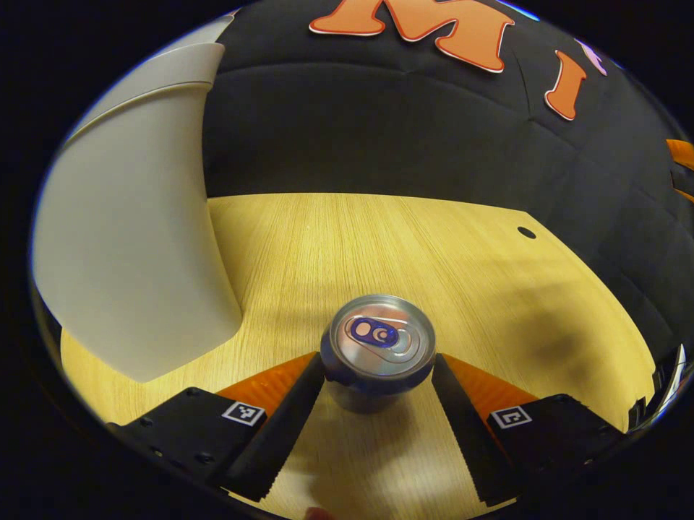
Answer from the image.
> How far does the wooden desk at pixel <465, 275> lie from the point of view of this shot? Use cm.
33.2 centimeters
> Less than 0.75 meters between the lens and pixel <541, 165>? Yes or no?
Yes
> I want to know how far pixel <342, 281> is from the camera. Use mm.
314 millimeters
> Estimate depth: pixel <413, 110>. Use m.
0.331 meters
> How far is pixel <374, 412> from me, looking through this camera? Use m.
0.169 meters
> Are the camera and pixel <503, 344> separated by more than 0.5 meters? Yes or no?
No
